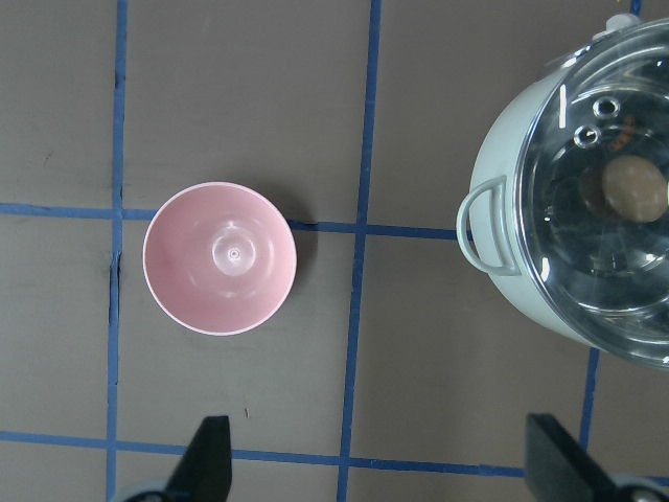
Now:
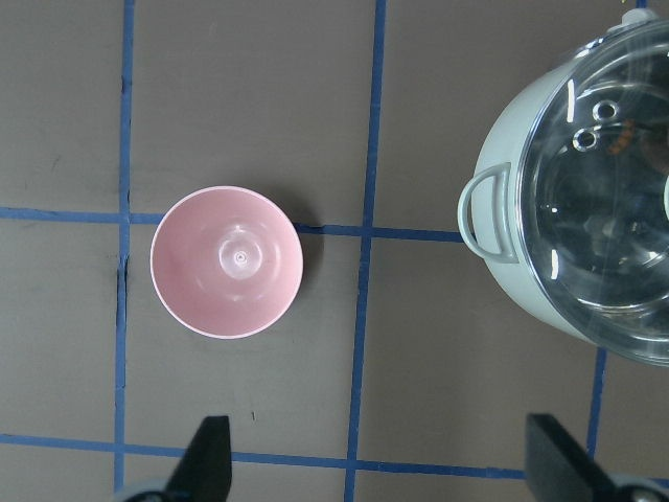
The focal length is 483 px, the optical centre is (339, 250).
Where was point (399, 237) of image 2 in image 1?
[393, 235]
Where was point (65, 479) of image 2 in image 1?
[57, 476]
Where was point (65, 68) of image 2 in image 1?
[57, 62]
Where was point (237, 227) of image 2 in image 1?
[231, 224]
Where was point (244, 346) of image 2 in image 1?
[237, 343]
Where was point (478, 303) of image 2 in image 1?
[471, 301]
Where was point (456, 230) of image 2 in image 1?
[451, 230]
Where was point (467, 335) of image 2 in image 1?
[461, 333]
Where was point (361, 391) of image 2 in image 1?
[354, 389]
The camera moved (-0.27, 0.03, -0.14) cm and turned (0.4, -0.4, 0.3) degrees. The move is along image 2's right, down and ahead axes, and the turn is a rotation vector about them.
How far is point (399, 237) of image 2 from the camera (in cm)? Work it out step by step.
Match in image 1: (393, 235)
Lens distortion: small
Without the rotation = (393, 235) rotated by (-0.4, 0.4, -0.3) degrees = (396, 238)
Shift in x = 396 − 399 = -3 px, too small to triangulate
Depth by eye ≈ 47.0 cm
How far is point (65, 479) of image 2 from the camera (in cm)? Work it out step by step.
Match in image 1: (57, 476)
Lens distortion: small
Without the rotation = (57, 476) rotated by (-0.4, 0.4, -0.3) degrees = (62, 481)
Shift in x = 62 − 65 = -3 px, too small to triangulate
Depth by eye ≈ 50.1 cm
